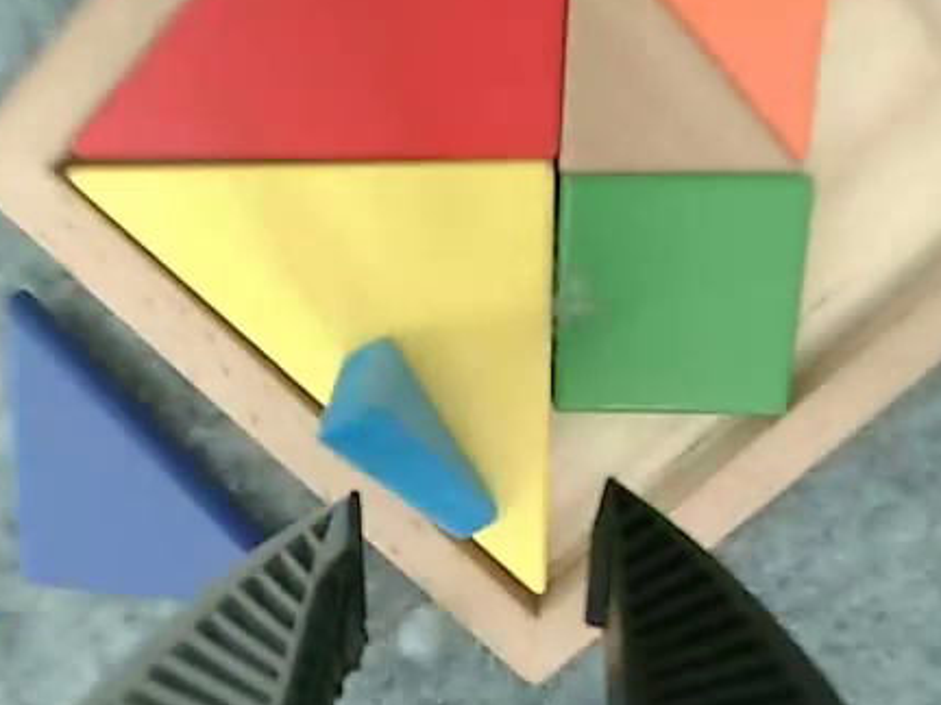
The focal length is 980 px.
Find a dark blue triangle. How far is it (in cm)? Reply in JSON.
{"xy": [92, 468], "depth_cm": 15.5}
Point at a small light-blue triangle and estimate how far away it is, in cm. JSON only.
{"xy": [404, 436], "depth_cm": 13.6}
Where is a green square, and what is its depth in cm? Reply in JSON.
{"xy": [680, 290], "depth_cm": 14.5}
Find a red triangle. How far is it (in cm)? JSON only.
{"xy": [364, 22], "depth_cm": 13.3}
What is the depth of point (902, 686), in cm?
17.8
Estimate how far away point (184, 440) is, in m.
0.162
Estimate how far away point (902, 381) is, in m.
0.150
